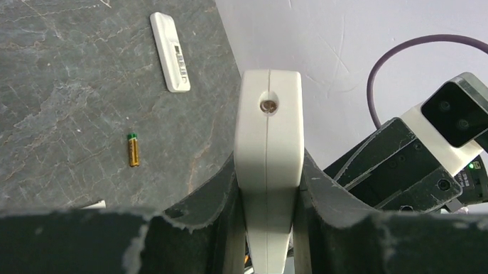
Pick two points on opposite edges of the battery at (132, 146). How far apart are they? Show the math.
Physical span ≈ 4.2 cm
Edge pixels: (131, 133), (134, 166)
Span in the image = sqrt((134 - 131)^2 + (166 - 133)^2) = 33 px
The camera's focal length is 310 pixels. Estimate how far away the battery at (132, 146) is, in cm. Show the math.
Depth = focal length * physical span / span in the image = 310 * 4.2 / 33 = 39.5 cm
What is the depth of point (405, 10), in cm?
66.5
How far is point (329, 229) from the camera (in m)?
0.053
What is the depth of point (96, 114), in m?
0.360
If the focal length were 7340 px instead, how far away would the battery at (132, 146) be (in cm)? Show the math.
Depth = focal length * physical span / span in the image = 7340 * 4.2 / 33 = 934.2 cm
